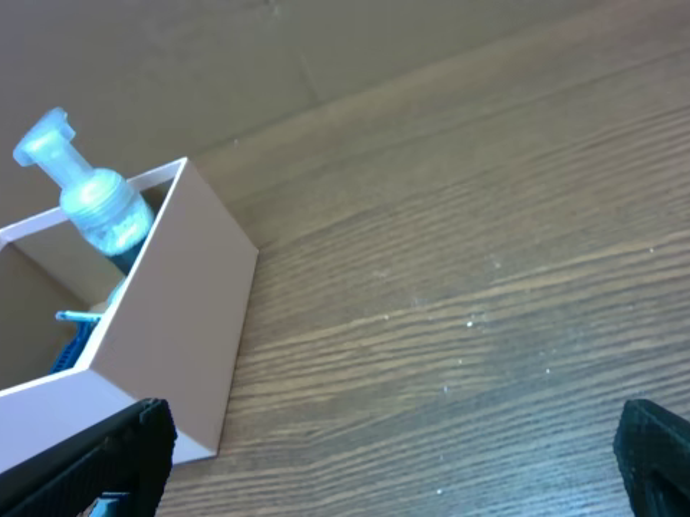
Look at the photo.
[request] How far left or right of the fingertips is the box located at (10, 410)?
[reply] left 18.5 cm
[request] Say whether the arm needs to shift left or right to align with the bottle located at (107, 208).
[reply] left
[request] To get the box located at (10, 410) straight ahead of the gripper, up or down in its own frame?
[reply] down
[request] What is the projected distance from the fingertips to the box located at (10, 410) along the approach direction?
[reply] 10.1 cm
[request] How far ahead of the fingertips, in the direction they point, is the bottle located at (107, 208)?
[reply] 21.4 cm
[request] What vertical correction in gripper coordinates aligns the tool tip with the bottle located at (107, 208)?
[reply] down 2.6 cm
